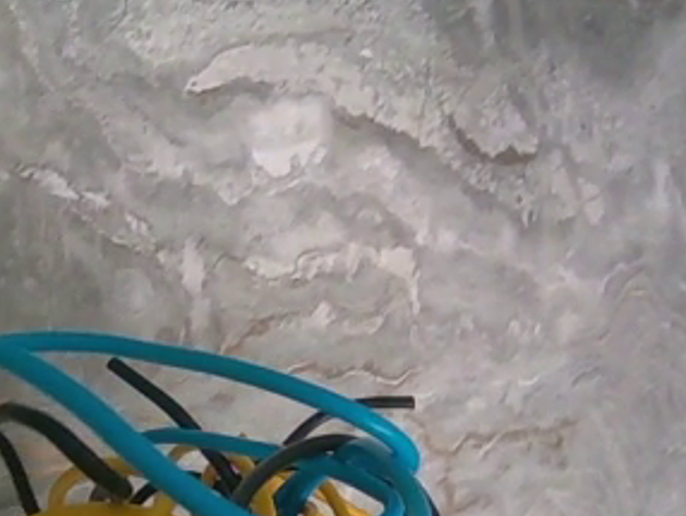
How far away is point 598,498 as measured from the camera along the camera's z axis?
0.286m

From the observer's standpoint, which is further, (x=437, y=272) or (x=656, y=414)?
(x=656, y=414)

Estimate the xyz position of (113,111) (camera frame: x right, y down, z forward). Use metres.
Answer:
(-0.039, -0.025, 0.159)

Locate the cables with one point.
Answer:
(152,466)

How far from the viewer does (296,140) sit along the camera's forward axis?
0.631ft

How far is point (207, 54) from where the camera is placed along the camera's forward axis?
175 mm

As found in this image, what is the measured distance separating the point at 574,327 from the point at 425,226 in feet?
0.243

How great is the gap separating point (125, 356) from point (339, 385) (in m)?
0.058

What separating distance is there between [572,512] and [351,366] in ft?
0.349

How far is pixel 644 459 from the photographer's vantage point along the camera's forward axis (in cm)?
30.9

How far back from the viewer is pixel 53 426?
12.9cm

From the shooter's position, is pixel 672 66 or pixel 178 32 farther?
pixel 672 66

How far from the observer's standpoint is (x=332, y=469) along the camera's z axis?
0.327ft

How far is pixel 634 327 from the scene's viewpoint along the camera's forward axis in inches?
11.97

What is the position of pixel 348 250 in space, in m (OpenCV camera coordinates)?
(0.001, -0.001, 0.204)

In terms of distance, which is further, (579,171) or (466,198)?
(579,171)

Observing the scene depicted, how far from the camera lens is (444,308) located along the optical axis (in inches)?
9.05

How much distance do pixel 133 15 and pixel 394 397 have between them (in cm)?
10.2
